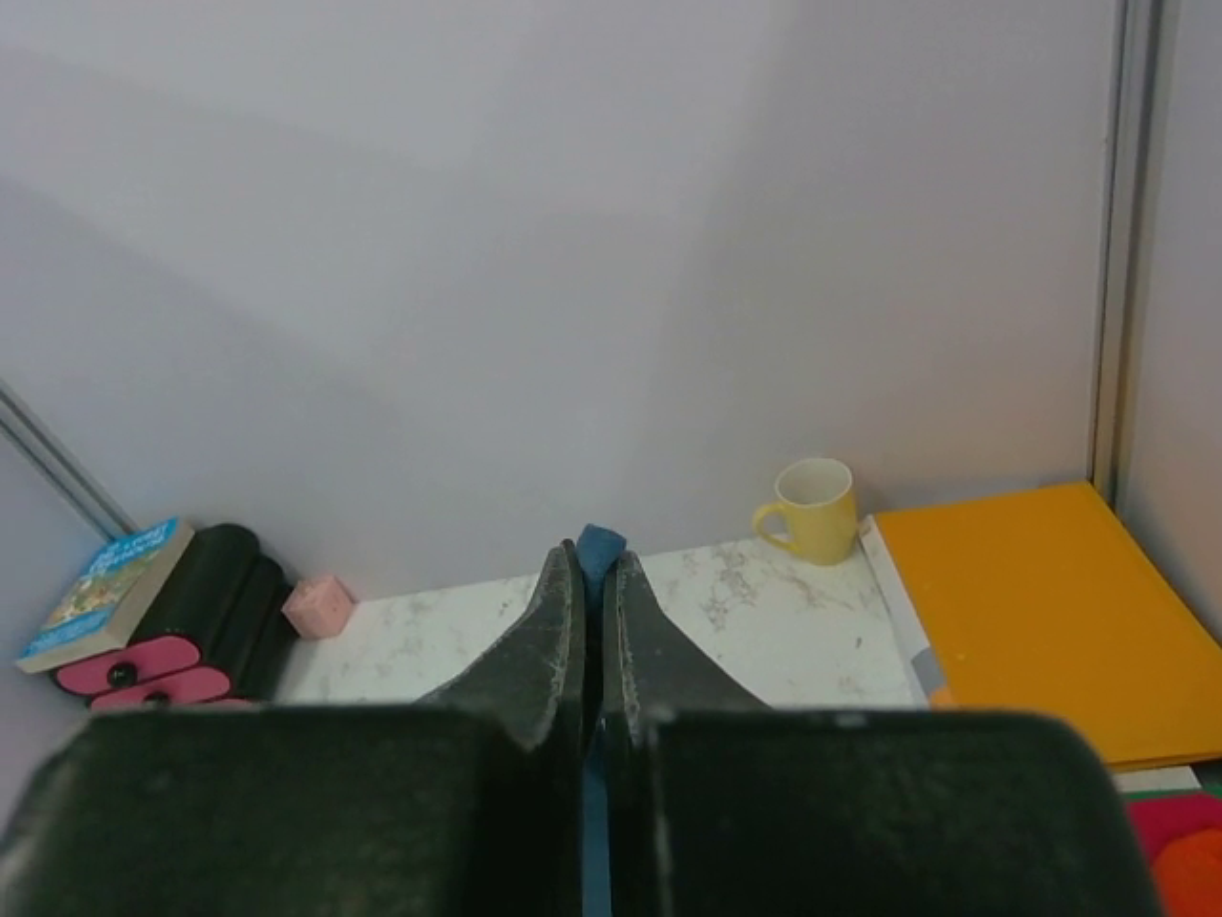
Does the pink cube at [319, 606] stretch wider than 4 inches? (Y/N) N
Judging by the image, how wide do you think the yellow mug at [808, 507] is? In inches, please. around 4 inches
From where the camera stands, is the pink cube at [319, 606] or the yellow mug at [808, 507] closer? the yellow mug
